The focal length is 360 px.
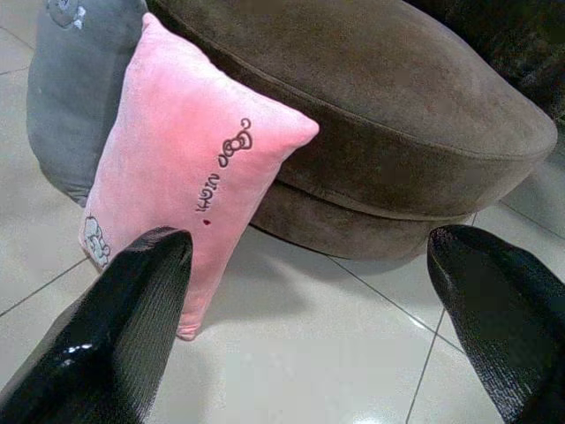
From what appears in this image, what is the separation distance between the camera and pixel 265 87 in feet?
1.575

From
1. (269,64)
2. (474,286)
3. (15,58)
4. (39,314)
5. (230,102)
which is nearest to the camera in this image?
(474,286)

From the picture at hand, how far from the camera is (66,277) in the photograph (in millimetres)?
602

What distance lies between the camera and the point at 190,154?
1.402 ft

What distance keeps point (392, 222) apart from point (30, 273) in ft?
1.985

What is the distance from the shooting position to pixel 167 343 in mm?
86

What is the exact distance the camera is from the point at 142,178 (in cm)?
46.6

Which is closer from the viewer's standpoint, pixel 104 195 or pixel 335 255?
pixel 104 195

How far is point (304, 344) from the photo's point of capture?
0.626 m

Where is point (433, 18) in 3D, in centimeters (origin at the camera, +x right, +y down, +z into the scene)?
(33.4, -41.8, 79.0)

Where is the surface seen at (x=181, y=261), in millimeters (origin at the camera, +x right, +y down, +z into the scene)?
(-26, 13, 94)

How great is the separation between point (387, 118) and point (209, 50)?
0.258 m

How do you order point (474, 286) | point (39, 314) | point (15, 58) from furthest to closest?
point (15, 58)
point (39, 314)
point (474, 286)

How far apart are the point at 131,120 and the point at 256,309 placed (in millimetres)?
374

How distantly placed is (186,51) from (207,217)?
0.210 m

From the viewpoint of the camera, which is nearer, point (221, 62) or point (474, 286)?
point (474, 286)

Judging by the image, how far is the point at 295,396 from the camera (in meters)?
0.564

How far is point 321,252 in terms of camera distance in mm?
775

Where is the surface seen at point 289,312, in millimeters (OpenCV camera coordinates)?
(14, 186, 660)

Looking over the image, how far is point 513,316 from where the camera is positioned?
70 millimetres

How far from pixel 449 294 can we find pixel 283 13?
497 millimetres

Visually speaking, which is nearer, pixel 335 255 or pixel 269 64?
pixel 269 64
